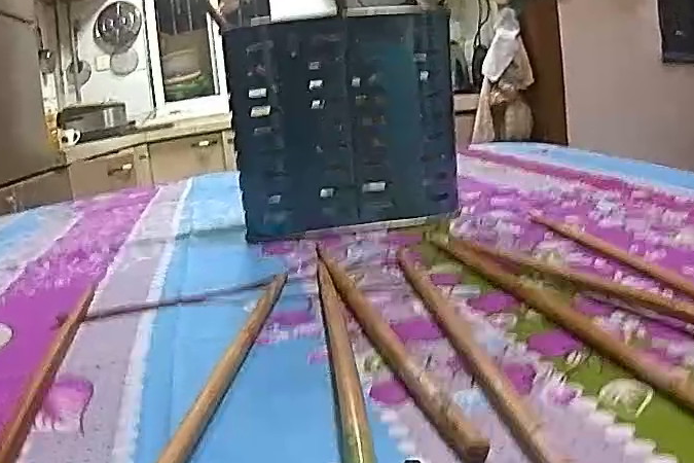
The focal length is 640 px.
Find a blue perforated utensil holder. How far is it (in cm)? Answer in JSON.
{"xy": [347, 140], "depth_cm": 38.6}
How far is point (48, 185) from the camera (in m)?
1.26
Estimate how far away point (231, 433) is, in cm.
18.0
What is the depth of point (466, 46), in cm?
209.4
